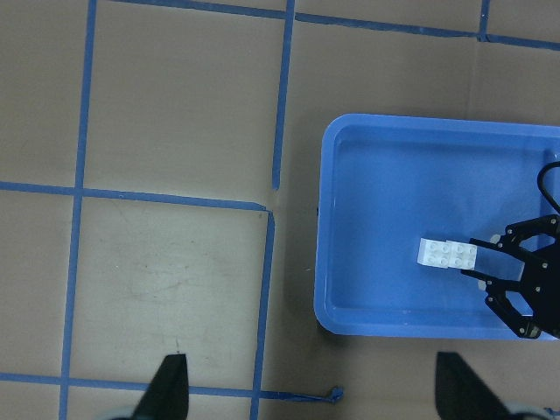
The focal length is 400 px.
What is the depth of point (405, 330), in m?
0.496
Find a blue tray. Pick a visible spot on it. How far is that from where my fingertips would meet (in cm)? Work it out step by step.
Where the fingertips would meet: pixel (313, 356), depth ≈ 16.0 cm
Blue tray: pixel (405, 179), depth ≈ 51.6 cm
Forward = object depth − fingertip depth = 51.6 − 16.0 = 35.6 cm
Right of the fingertips ≈ 14.4 cm
Down from the fingertips ≈ -9.6 cm
Distance = √(forward² + right² + down²) = √(35.6² + 14.4² + (-9.6)²) = 39.6 cm
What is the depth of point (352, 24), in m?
0.508
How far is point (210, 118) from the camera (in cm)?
50.5
